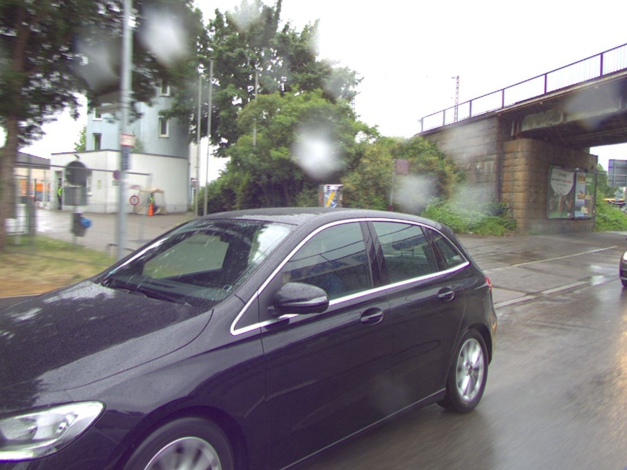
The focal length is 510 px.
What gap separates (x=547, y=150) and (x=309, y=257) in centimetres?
2725

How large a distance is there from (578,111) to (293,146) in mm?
13190

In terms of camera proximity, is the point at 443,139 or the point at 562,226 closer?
the point at 562,226

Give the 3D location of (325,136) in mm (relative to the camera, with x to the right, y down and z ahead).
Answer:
(396, -3543, 19024)

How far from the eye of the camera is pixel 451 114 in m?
33.0

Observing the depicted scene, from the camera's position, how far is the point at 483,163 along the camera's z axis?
97.0 feet

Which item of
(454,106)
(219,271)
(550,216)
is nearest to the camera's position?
(219,271)

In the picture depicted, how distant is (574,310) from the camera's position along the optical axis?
8.56 meters

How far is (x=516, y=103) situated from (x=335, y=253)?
25.3m

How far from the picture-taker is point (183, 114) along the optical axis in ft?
115

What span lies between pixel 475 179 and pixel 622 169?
27285 mm

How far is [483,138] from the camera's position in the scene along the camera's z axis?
29438 millimetres

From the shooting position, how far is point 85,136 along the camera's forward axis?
120 ft

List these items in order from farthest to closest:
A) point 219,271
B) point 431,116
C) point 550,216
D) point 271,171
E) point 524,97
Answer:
point 431,116, point 550,216, point 524,97, point 271,171, point 219,271

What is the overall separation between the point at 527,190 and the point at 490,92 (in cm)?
581

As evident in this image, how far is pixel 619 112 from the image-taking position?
2491 centimetres

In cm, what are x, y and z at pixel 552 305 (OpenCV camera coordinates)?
(386, 111, 903)

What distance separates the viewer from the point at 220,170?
28384mm

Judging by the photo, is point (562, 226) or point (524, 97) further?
point (562, 226)

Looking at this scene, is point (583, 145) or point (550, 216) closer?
point (550, 216)

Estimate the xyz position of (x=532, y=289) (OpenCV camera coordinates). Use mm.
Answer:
(4212, 1018, 10703)

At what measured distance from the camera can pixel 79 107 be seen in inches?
458

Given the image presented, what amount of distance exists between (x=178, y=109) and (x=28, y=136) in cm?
2097
